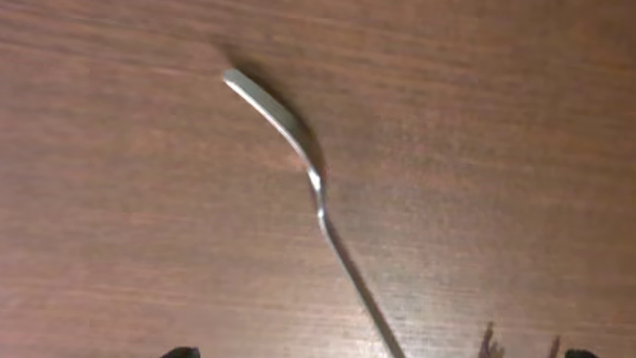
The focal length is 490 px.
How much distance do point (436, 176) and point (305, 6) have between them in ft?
0.318

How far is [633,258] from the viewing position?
24.9cm

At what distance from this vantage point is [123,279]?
23.1cm

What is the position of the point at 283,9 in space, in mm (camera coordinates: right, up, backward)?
(-14, 73, -217)

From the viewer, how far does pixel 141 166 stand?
0.222 meters

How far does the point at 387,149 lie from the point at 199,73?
0.089 metres

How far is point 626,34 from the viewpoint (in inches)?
8.96

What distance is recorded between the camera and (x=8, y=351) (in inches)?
9.17

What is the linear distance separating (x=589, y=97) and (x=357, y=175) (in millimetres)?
123

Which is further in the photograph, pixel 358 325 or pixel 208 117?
pixel 358 325

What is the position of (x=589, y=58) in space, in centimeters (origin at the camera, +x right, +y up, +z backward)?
(13.3, 5.9, -22.8)

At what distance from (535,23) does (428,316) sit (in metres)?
0.153

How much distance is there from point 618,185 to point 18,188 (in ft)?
0.925

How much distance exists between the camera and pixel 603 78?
0.230 meters

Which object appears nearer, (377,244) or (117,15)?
(117,15)

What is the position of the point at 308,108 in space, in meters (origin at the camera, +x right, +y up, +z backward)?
(-0.003, 0.031, -0.223)

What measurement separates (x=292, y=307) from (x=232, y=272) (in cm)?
3.3

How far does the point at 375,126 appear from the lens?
226 mm

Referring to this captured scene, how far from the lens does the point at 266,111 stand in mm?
222

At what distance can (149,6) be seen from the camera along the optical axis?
21.3 cm
